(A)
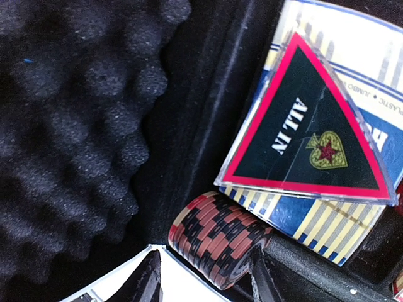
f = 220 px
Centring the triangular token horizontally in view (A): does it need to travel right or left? left
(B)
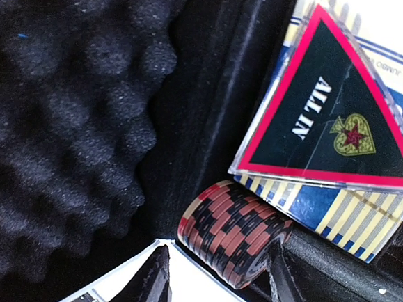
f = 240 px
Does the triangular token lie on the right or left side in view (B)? right
